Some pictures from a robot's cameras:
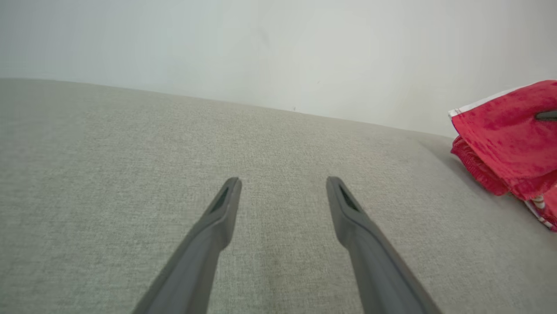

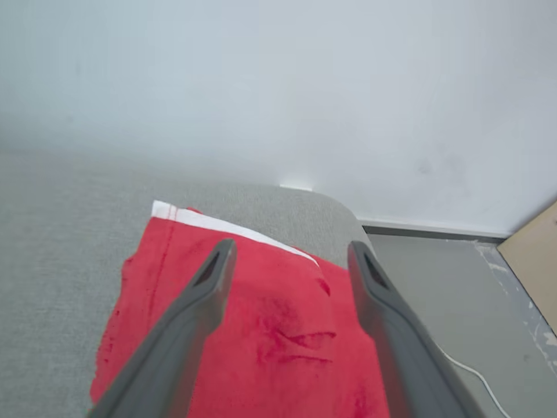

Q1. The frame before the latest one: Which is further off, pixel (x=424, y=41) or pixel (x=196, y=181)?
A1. Pixel (x=424, y=41), I'd say.

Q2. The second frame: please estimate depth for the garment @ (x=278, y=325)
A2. Close to 22.2cm.

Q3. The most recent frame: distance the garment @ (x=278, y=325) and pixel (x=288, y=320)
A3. 0.8cm or so.

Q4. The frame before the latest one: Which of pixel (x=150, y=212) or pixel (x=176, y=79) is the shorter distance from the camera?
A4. Pixel (x=150, y=212), it seems.

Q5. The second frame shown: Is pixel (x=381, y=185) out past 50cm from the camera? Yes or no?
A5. Yes.

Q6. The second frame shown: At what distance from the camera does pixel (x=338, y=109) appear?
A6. 52.9cm from the camera.

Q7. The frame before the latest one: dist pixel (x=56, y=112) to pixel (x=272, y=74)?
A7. Estimated: 45.8cm.

